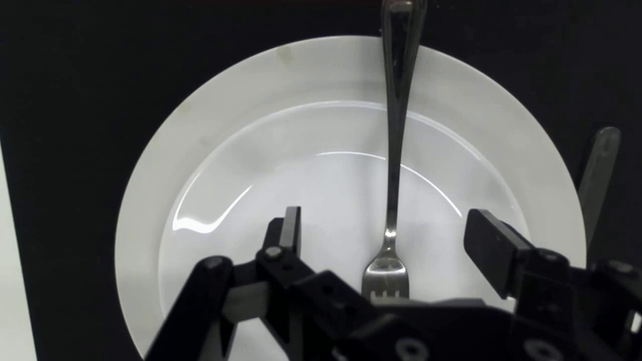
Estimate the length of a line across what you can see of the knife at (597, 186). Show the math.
True size ~ 1.6 cm
Opposite edges: (580, 181), (607, 189)
Apparent size = sqrt((607 - 580)**2 + (189 - 181)**2) = 28 px
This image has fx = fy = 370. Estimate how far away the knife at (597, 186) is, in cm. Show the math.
Depth = focal length * true size / apparent size = 370 * 1.6 / 28 = 21.1 cm
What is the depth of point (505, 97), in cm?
17.1
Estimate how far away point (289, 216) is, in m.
0.145
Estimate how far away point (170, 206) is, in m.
0.194
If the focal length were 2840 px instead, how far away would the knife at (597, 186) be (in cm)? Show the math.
Depth = focal length * true size / apparent size = 2840 * 1.6 / 28 = 162.3 cm
